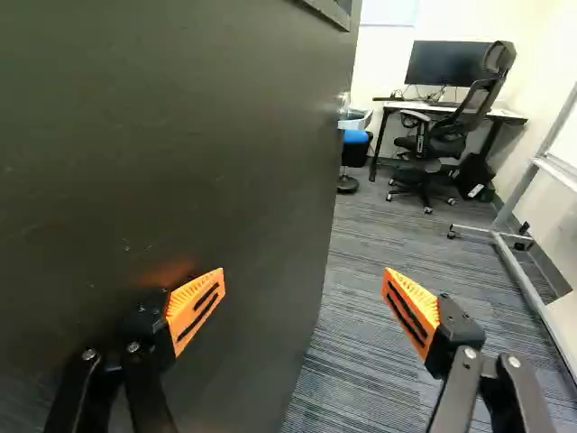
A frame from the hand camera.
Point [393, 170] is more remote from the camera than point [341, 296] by 1.5 metres.
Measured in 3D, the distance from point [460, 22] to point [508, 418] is 3.3 metres.
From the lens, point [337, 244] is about 1.6 metres away.
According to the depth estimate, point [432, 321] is 0.1 metres from the camera.
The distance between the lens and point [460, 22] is 2.0 metres.
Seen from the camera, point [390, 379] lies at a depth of 0.9 metres.
